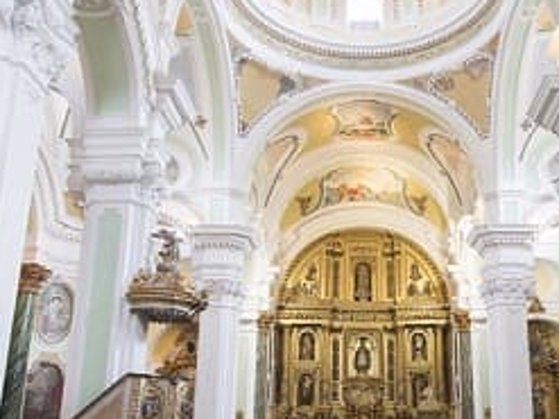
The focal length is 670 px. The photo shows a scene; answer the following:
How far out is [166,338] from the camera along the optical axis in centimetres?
2190

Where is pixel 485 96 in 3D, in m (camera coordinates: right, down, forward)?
(4.63, -2.50, 14.54)

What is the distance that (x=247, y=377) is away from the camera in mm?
19307

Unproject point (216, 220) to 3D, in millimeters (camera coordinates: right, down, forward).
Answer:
(-1258, 271, 14747)

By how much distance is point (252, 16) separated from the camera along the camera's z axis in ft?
49.3

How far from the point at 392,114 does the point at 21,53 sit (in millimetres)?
12655

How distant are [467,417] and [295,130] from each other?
1058 centimetres

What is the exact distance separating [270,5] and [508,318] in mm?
8645

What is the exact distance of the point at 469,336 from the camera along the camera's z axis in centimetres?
2026

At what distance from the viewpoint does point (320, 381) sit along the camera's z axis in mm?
23223

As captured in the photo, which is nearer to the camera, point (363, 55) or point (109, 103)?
point (109, 103)

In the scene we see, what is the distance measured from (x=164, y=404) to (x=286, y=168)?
1223 cm

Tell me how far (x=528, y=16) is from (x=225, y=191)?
7245mm

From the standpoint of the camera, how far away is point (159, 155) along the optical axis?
30.3ft

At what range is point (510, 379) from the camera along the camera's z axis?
1289 centimetres

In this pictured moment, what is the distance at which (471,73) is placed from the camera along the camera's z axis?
48.1ft

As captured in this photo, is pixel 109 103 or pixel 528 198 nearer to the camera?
pixel 109 103

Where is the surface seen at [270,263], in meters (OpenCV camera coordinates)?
(-0.15, 1.75, 21.37)

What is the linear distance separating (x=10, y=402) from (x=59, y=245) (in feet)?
16.6

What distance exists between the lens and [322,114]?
17.7 metres
